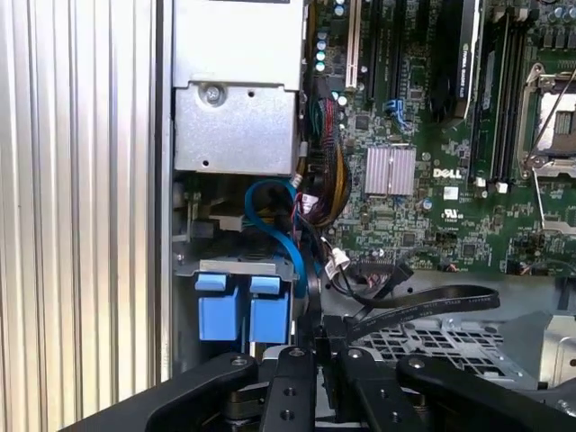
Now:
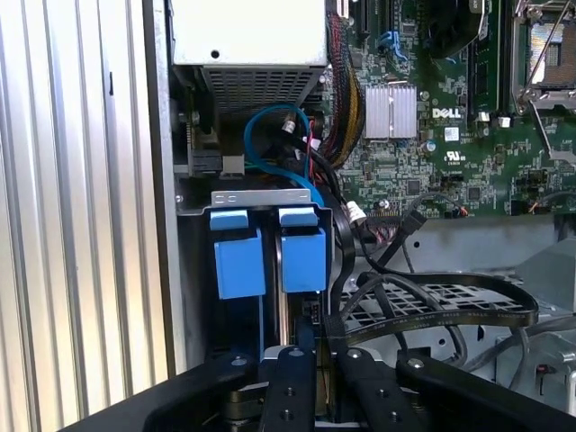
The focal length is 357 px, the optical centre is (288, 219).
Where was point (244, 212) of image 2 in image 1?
[223, 278]
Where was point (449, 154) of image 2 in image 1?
[447, 211]
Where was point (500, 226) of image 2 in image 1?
[497, 281]
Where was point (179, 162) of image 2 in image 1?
[179, 232]
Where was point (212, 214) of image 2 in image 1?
[200, 276]
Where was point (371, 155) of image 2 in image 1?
[370, 207]
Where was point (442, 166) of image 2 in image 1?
[438, 222]
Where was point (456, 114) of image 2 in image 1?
[457, 175]
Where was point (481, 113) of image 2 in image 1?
[479, 179]
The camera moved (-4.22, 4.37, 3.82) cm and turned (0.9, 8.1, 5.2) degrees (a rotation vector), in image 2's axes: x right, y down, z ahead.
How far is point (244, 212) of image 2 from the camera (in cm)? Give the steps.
Match in image 1: (223, 278)
Lens distortion: small
Without the rotation = (223, 278) rotated by (-0.9, -8.1, -5.2) degrees = (175, 294)
Disparity in y = 294 − 212 = 82 px
Pixels from centre = 294 − 219 = 75 px
Depth = (focal length × move down − pixels from centre × move ahead) ÷ disparity = (357 × 4.37 − 75 × 3.82) ÷ 82 = (1560.09 − 286.5) ÷ 82 = 1273.59 ÷ 82 = 15.5 cm
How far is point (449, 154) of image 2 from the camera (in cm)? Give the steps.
Match in image 1: (447, 211)
Lens distortion: small
Without the rotation = (447, 211) rotated by (-0.9, -8.1, -5.2) degrees = (389, 205)
Disparity in x = 389 − 449 = -60 px
Pixels from centre = 389 − 288 = 101 px
Depth = (focal length × move right − pixels from centre × move ahead) ÷ disparity = (357 × (-4.22) − 101 × 3.82) ÷ (-60) = (-1506.54 − 385.82) ÷ (-60) = -1892.36 ÷ (-60) = 31.5 cm
